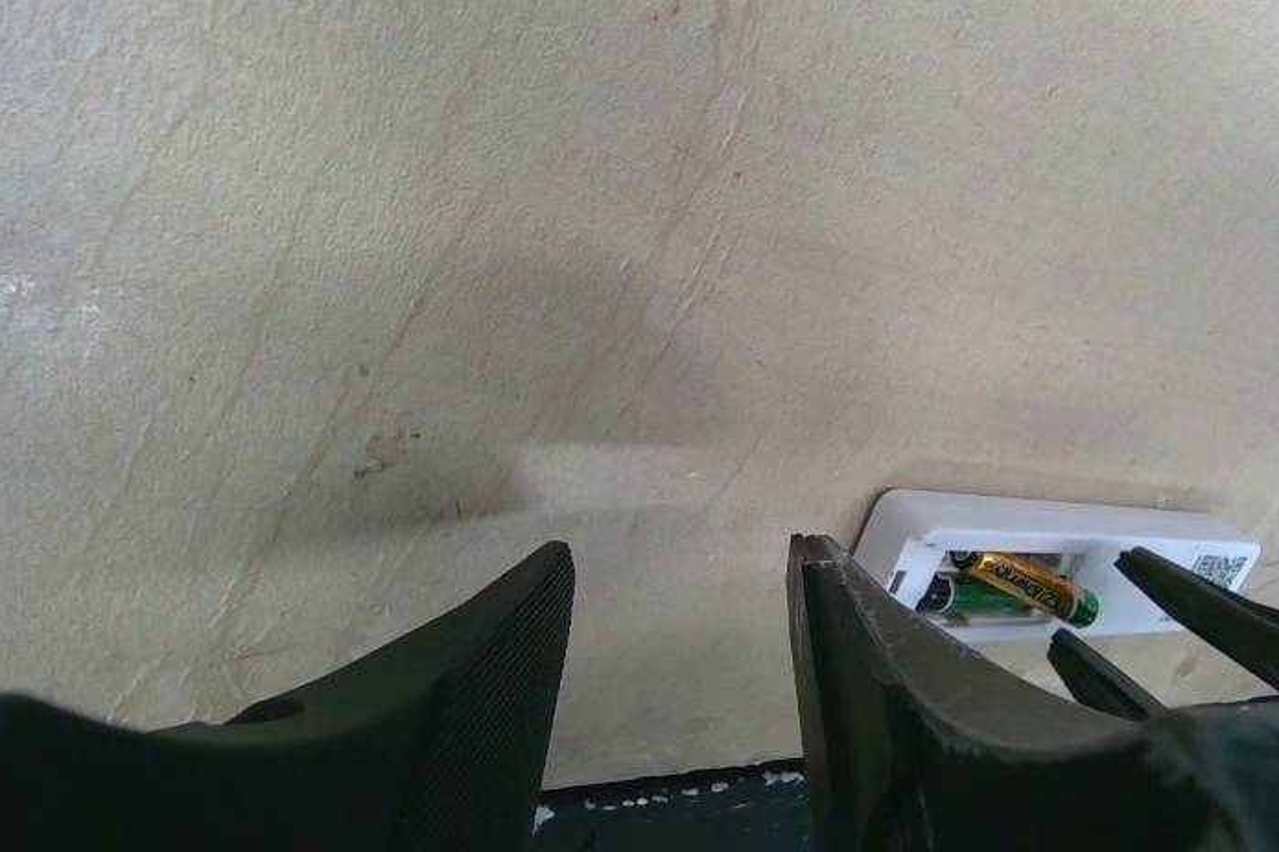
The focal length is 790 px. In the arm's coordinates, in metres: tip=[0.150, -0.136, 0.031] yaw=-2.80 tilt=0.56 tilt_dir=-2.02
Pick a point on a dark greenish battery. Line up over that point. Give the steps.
Dark greenish battery: pixel (957, 594)
Going straight down, the gripper lands at: (647, 482)
Offset right in the picture ≈ 0.075 m
Offset up in the picture ≈ -0.042 m
Picture right, in the arm's axes = (cos(yaw), sin(yaw)) = (cos(-2.80), sin(-2.80)) = (-0.942, -0.335)
Picture up, in the arm's axes = (-sin(yaw), cos(yaw)) = (0.335, -0.942)
Move = offset right × picture right + offset up × picture up = 0.075 × (-0.942, -0.335) + (-0.042) × (0.335, -0.942) = (-0.085, 0.014) m
Target = tip + move = (0.150, -0.136) + (-0.085, 0.014) = (0.065, -0.122) m
Length of the move = √((-0.085)² + 0.014²) = 0.086 m
Lined up before the move (within 0.02 m)? 0.086 ≥ 0.02, so no
